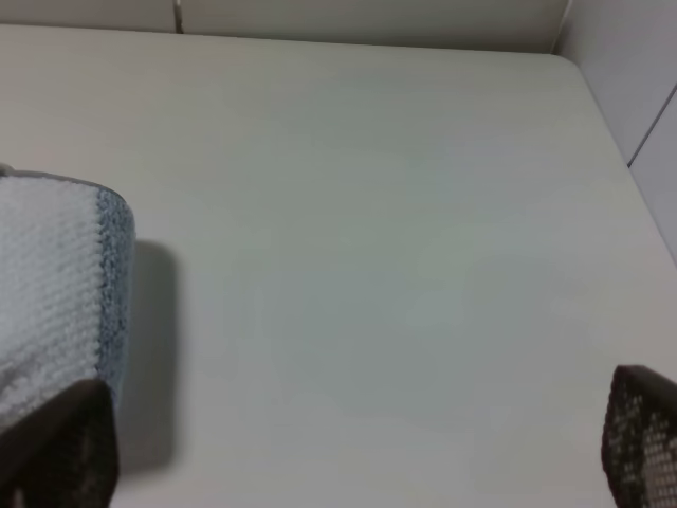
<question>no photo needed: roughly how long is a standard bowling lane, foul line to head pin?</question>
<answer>about 60 feet (18.3 m)</answer>
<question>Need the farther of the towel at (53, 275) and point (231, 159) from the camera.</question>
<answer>point (231, 159)</answer>
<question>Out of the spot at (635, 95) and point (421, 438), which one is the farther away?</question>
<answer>spot at (635, 95)</answer>
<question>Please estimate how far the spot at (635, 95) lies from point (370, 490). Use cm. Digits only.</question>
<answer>43.9</answer>
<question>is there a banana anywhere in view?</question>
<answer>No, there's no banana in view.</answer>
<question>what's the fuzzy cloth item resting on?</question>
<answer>a plain pale flat surface</answer>
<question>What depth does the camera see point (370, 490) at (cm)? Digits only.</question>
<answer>37.3</answer>
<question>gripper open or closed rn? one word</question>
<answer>open</answer>
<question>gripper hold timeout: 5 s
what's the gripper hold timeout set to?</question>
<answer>The gripper hold timeout is 5 s.</answer>
